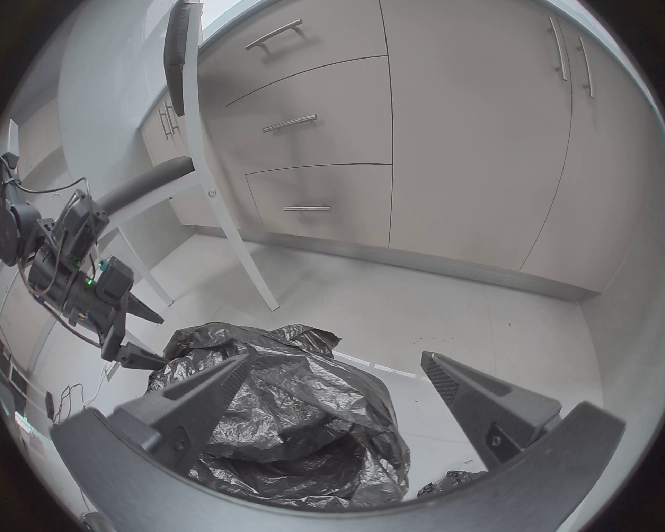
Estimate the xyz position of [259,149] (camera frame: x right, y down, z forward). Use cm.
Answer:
(-20.1, -32.7, 42.9)

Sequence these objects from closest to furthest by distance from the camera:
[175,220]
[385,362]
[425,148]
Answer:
[425,148]
[385,362]
[175,220]

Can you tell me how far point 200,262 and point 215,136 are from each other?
0.58 meters

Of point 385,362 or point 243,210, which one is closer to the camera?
point 385,362

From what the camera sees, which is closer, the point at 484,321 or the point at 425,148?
the point at 425,148

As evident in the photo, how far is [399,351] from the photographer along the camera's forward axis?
37.7 cm

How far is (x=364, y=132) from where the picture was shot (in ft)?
1.02

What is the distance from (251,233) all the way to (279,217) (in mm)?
320

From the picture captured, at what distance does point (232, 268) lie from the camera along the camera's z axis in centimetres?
69.3

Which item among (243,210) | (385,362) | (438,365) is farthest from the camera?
(243,210)

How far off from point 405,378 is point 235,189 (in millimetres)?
751

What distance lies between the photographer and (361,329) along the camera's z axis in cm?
43.5

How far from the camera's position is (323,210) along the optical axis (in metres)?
0.46

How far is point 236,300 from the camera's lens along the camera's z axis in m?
0.56

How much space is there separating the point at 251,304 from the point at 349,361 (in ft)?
1.13

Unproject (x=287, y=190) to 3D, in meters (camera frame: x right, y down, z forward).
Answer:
(-0.126, -0.217, 0.489)

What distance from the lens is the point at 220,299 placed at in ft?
1.87

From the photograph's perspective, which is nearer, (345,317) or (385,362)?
(385,362)

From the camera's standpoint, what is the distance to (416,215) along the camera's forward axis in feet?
1.26

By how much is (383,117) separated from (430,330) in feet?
1.59

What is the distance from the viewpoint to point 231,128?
411 mm

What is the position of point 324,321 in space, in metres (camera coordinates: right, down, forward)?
(-0.020, 0.149, 0.467)

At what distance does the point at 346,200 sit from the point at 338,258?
26.1 centimetres
